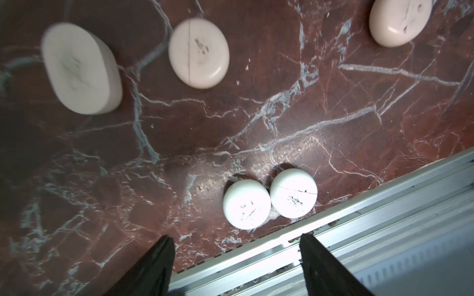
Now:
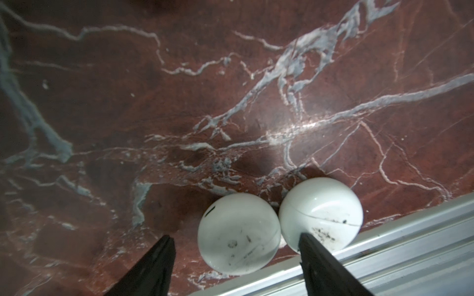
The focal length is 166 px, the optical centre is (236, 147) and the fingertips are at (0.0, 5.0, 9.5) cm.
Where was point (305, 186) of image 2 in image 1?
[282, 173]
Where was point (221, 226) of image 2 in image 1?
[236, 195]
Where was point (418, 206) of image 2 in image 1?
[362, 188]
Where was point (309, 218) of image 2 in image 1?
[285, 189]
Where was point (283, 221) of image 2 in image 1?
[272, 196]
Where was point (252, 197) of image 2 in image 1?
[253, 181]
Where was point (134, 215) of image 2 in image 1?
[186, 195]
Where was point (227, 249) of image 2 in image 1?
[240, 208]
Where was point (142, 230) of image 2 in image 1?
[189, 205]
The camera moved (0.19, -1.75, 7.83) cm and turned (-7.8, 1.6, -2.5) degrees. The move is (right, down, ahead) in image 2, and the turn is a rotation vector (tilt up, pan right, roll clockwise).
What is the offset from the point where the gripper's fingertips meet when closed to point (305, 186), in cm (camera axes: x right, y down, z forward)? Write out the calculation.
In image 1: (282, 173)
Lens distortion: small
Corrected for the turn = (282, 173) rotated by (7.8, -1.6, 2.5) degrees = (276, 152)
Disparity in y = 152 - 186 = -34 px
Pixels from centre = 152 - 147 = 5 px
Depth = (focal length * move down - pixels from centre * move ahead) / disparity = (166 * (-1.75) - 5 * 7.83) / (-34) = (-290.5 - 39.15) / (-34) = -329.65 / (-34) = 9.7 cm
Right of the camera ~ 4.0 cm
Down from the camera ~ 2.1 cm
From the fingertips = (right, down, depth) - fingertips = (4.0, 2.1, 9.7) - (0.0, 5.0, 9.5) = (4.0, -2.9, 0.2) cm
If I closed now, would that point be between the fingertips? no
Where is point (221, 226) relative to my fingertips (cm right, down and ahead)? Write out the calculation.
In image 1: (236, 195)
Lens distortion: small
Corrected for the turn = (236, 195) rotated by (7.8, -1.6, 2.5) degrees = (230, 171)
Disparity in y = 171 - 226 = -55 px
Pixels from centre = 171 - 147 = 24 px
Depth = (focal length * move down - pixels from centre * move ahead) / disparity = (166 * (-1.75) - 24 * 7.83) / (-55) = (-290.5 - 187.92) / (-55) = -478.42 / (-55) = 8.7 cm
Right of the camera ~ -0.8 cm
Down from the camera ~ 3.9 cm
From the fingertips = (right, down, depth) - fingertips = (-0.8, 3.9, 8.7) - (0.0, 5.0, 9.5) = (-0.8, -1.1, -0.8) cm
If I closed now, would that point be between the fingertips? maybe
